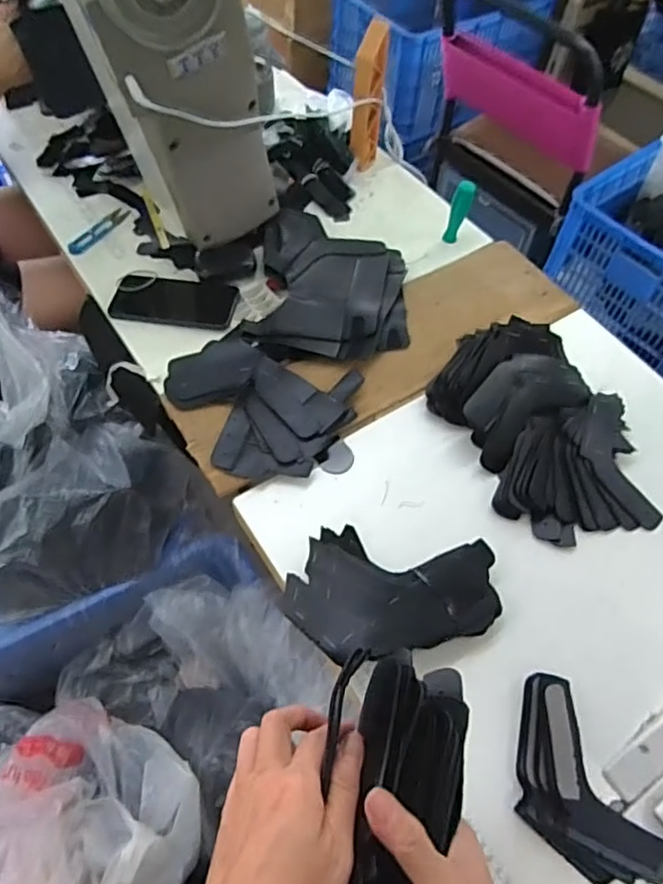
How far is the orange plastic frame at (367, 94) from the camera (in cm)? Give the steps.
Opposite edges: (375, 17), (360, 171)
Real span: about 23.7 cm
Apparent span = sqrt((375 - 360)^2 + (171 - 17)^2) = 155 px
Focal length: about 600 px
Distance = focal length * real span / apparent span = 600 * 23.7 / 155 = 91.7 cm
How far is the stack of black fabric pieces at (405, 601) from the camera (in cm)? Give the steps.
Opposite edges: (281, 597), (492, 566)
Real span: about 20.5 cm
Apparent span = sqrt((492 - 281)^2 + (597 - 566)^2) = 213 px
Distance = focal length * real span / apparent span = 600 * 20.5 / 213 = 57.7 cm
